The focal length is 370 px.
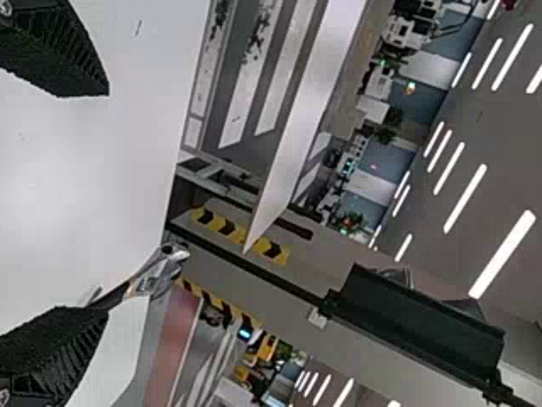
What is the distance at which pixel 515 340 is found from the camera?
2640 millimetres

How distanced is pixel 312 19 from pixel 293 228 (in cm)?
204.9

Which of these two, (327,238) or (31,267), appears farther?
(327,238)

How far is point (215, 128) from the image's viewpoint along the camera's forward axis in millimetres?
2516

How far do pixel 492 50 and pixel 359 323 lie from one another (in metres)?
10.513

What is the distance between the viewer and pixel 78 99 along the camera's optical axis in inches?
13.82

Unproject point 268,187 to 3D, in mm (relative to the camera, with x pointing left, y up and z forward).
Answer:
(11, 58, 1313)

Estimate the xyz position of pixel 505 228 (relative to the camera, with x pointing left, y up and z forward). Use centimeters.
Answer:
(-263.1, -27.6, 429.9)

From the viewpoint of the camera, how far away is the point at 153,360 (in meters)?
3.559

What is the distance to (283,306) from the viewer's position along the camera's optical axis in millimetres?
2747

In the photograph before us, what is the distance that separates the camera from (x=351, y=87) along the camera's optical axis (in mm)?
7247

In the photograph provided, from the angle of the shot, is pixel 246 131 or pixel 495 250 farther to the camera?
pixel 495 250

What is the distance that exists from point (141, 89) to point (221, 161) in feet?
4.657

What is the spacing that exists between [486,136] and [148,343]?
651.2cm

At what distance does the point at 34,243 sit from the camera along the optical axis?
0.375m

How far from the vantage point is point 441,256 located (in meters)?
6.038

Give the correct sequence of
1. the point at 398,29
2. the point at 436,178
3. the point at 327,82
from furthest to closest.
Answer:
the point at 436,178 → the point at 398,29 → the point at 327,82

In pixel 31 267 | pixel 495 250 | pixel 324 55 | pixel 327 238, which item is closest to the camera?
pixel 31 267

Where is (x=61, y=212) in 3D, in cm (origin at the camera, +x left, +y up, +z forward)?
(23.4, -1.0, 39.4)

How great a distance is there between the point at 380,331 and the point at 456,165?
7.102 m

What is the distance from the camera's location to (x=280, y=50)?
2961 mm

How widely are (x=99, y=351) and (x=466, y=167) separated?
7.611m

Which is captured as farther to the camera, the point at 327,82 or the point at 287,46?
the point at 287,46
